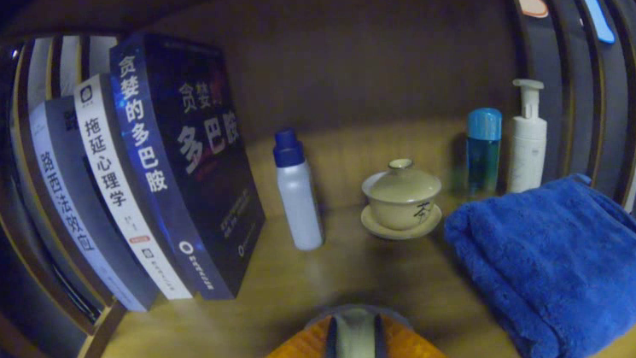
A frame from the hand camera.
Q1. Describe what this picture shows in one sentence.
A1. A wooden shelf holds three upright books with Chinese titles, a few bottles, a lidded tea bowl on a saucer and a blue towel, with part of a gripper at the bottom edge.

Q2. How far away does the spot at pixel (577, 314) sit from the point where this was shot, in centimeters? No need to be exact. Format: JSON
A2. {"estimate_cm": 9}

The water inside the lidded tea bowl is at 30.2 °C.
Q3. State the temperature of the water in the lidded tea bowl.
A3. 30.2 °C

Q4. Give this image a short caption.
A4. Books, bottles, teaware and a towel on a shelf

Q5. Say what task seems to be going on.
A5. Reaching toward items on a shelf

